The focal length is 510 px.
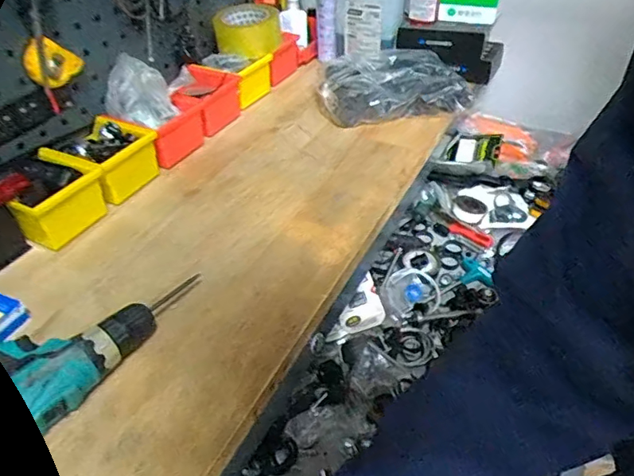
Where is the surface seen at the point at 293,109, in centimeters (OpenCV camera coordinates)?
(-4.2, -23.3, 92.3)

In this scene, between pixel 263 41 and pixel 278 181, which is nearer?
pixel 278 181

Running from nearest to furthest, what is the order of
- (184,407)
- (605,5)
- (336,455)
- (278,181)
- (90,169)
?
(184,407)
(336,455)
(90,169)
(278,181)
(605,5)

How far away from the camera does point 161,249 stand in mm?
631

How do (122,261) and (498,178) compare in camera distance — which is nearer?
(122,261)

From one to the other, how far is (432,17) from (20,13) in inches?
26.01

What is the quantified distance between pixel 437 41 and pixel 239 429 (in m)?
0.760

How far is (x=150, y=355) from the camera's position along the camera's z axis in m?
0.508

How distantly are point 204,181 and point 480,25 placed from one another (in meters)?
0.576

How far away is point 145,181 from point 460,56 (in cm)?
59.8

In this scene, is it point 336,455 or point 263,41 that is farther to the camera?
point 263,41

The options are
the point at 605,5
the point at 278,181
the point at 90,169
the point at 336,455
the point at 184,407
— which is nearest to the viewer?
the point at 184,407

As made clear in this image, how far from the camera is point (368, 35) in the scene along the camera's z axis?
3.107 ft

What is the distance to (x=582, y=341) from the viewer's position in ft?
1.055

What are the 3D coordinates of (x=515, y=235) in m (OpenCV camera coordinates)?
(0.326, -0.005, 0.835)

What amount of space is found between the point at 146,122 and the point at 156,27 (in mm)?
171

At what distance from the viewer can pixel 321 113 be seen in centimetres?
88.8

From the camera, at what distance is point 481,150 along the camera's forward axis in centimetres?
95.3

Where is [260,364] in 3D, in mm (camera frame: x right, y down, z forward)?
(-55, 124, 500)

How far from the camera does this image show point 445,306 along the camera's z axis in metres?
0.753

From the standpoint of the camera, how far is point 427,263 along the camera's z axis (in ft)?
2.672

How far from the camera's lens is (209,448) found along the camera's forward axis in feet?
1.434

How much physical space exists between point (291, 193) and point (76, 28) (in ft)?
1.253
